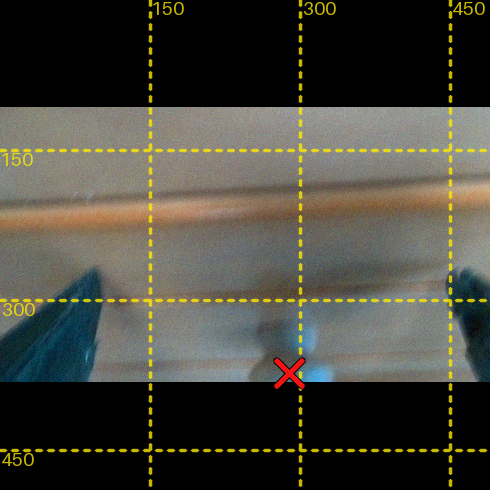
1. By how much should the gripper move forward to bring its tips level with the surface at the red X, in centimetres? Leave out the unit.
0.8
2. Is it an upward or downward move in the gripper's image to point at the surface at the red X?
down
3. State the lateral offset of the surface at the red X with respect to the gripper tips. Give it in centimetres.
0.8 to the right
